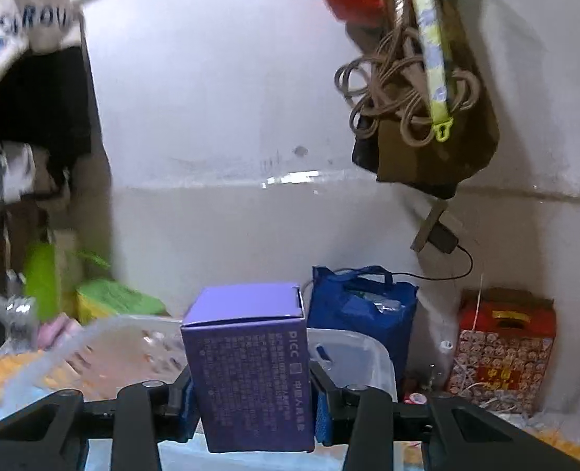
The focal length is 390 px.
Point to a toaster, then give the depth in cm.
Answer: I can't tell, because I don't see any toaster.
